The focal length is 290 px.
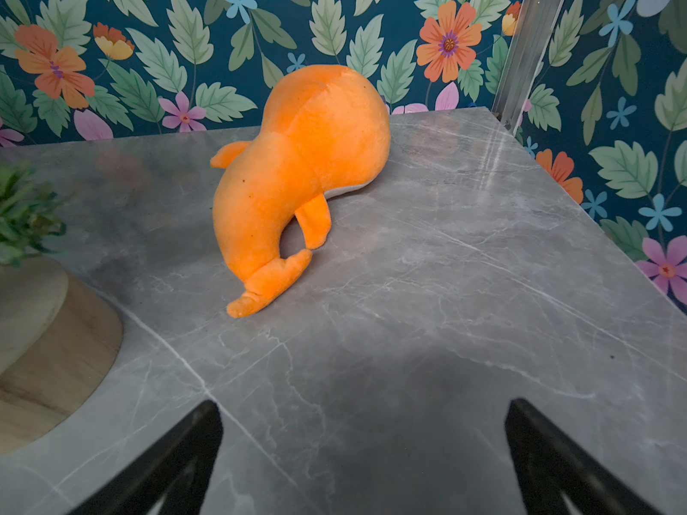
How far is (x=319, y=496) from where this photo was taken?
147 mm

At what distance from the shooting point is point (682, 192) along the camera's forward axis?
0.243m

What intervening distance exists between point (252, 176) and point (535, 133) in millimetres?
411

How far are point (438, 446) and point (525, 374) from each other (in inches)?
2.78

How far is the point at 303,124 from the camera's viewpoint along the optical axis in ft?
0.735

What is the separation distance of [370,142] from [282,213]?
9.3cm

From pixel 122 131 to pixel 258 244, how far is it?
35.4 centimetres

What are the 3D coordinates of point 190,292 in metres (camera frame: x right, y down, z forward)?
(-0.119, 0.025, 0.232)

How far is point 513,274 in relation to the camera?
0.223 meters

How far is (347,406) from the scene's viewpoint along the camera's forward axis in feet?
0.563

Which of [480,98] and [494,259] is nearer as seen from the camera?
[494,259]

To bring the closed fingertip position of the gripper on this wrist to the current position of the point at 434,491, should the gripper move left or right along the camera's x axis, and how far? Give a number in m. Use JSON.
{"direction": "right", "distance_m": 0.041}

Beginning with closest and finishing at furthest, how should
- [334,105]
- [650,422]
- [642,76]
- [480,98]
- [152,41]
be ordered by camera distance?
[650,422]
[334,105]
[642,76]
[152,41]
[480,98]

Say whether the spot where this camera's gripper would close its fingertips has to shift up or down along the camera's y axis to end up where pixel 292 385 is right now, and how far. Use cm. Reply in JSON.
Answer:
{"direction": "down", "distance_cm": 2.5}

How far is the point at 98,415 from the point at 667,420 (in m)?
0.327

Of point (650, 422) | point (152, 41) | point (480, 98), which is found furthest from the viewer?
point (480, 98)

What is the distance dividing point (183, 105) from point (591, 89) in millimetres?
505

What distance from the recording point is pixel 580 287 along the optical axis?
21.2 centimetres

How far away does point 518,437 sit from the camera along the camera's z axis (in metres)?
0.081

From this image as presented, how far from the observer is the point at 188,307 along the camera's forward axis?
0.223m

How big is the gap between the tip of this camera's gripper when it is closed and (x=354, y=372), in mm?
90

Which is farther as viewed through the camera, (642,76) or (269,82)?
(269,82)

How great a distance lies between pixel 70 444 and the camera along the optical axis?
0.172 m

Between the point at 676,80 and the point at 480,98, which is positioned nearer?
the point at 676,80

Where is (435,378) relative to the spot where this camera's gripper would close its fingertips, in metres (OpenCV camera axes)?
(0.052, 0.021, 0.082)

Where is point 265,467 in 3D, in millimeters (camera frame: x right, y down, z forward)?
(-41, 104, 157)

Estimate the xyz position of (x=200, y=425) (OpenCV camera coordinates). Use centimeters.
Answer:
(-4.4, 4.8, 9.2)
